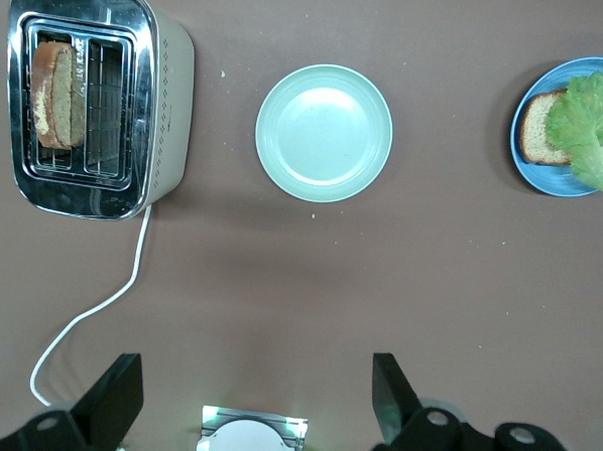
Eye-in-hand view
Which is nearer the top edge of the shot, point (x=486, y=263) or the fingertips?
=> Point (x=486, y=263)
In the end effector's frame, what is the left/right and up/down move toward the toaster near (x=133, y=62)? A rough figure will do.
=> Left 14 centimetres; up 20 centimetres
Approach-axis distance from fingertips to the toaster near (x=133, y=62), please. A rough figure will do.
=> 25 centimetres
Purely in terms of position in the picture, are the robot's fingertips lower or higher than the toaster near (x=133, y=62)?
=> Lower
